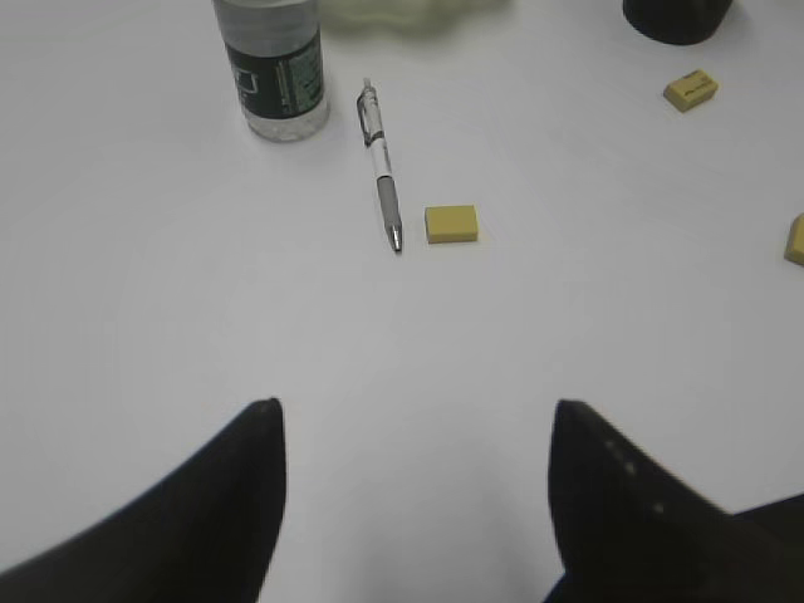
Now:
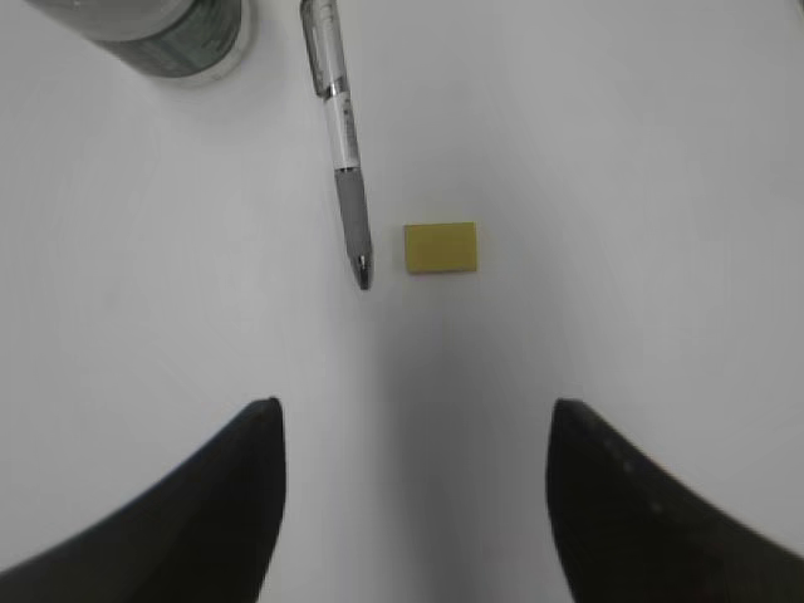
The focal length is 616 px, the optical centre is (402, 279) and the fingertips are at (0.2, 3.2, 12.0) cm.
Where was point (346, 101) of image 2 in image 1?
[384, 142]
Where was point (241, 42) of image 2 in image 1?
[319, 118]
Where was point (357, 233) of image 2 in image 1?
[391, 213]
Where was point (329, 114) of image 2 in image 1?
[373, 151]
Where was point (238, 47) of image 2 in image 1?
[316, 120]
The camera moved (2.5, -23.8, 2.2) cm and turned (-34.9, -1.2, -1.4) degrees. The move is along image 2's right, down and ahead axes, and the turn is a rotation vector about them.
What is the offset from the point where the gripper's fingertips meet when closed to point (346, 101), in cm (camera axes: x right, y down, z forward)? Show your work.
In image 1: (384, 142)
Lens distortion: small
Corrected for the turn = (384, 142) rotated by (34.9, 1.2, 1.4) degrees = (403, -392)
Parallax in y = -392 - 101 = -493 px
Pixels from centre = -392 - 279 = -671 px
Depth = (focal length × move down - pixels from centre × move ahead) / parallax = (616 × (-23.8) - (-671) × 2.2) / (-493) = (-14660.8 - (-1476.2)) / (-493) = -13184.6 / (-493) = 26.7 cm
Right of the camera = (x - centre x) × depth / focal length = (346 - 402) × 26.7 / 616 = -2.4 cm
Down from the camera = (y - centre y) × depth / focal length = (101 - 279) × 26.7 / 616 = -7.7 cm
Offset = (right, down, depth) - fingertips = (-2.4, -7.7, 26.7) - (0.2, 3.2, 12.0) = (-2.6, -10.9, 14.7) cm
Would closing now pinch that exact spot? no
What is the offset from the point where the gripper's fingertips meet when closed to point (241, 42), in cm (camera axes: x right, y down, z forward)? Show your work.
In image 1: (319, 118)
Lens distortion: small
Corrected for the turn = (319, 118) rotated by (34.9, 1.2, 1.4) degrees = (307, -445)
Parallax in y = -445 - 42 = -487 px
Pixels from centre = -445 - 279 = -724 px
Depth = (focal length × move down - pixels from centre × move ahead) / parallax = (616 × (-23.8) - (-724) × 2.2) / (-487) = (-14660.8 - (-1592.8)) / (-487) = -13068 / (-487) = 26.8 cm
Right of the camera = (x - centre x) × depth / focal length = (241 - 402) × 26.8 / 616 = -7.0 cm
Down from the camera = (y - centre y) × depth / focal length = (42 - 279) × 26.8 / 616 = -10.3 cm
Offset = (right, down, depth) - fingertips = (-7.0, -10.3, 26.8) - (0.2, 3.2, 12.0) = (-7.2, -13.5, 14.8) cm
Would closing now pinch that exact spot? no
